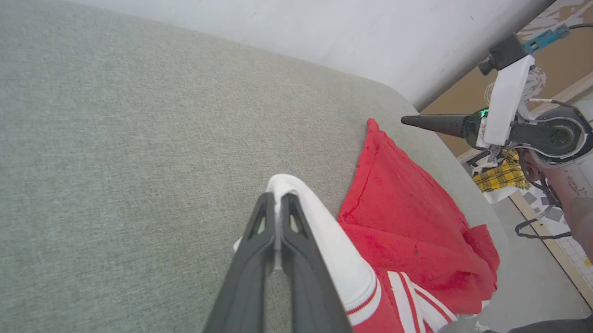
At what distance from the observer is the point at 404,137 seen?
453 mm

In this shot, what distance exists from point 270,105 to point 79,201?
0.20 meters

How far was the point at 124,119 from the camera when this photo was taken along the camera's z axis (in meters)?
0.19

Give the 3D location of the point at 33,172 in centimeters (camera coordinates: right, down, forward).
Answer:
(-15.1, 0.4, 13.6)

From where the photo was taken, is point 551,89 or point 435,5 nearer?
point 435,5

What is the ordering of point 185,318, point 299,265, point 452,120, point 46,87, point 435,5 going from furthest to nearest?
1. point 435,5
2. point 452,120
3. point 46,87
4. point 185,318
5. point 299,265

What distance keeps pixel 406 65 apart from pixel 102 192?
3.110 ft

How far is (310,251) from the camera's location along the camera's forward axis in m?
0.07

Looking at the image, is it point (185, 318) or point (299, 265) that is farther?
point (185, 318)

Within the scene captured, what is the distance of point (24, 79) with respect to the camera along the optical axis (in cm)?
16.5

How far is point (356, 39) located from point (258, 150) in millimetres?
572

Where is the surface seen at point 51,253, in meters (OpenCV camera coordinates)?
(-0.125, 0.045, 0.123)

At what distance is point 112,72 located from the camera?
0.21 meters

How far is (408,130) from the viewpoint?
1.594 ft

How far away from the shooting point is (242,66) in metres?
0.32

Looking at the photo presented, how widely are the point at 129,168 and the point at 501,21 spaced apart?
1.21 m

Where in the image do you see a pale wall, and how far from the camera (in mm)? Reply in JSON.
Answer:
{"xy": [345, 24], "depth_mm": 614}

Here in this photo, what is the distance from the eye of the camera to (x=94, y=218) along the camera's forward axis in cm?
14.1
